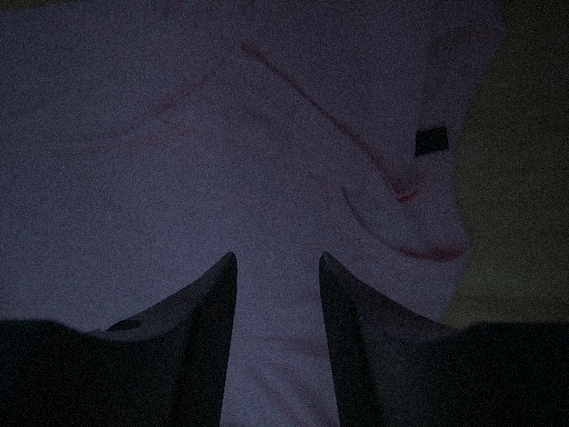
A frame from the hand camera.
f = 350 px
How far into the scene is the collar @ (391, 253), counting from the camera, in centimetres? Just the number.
25.6

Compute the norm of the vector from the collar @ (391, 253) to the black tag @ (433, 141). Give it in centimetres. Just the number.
8.4

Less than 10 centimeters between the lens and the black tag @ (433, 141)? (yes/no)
No.

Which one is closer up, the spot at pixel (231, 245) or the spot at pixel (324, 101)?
spot at pixel (324, 101)

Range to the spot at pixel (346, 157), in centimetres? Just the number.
24.6

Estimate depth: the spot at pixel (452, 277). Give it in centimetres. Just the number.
25.5

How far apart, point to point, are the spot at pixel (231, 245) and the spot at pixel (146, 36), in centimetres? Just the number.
17.3

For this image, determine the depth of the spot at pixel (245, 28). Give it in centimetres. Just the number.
23.4

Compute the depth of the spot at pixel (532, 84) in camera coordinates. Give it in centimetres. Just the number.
20.8

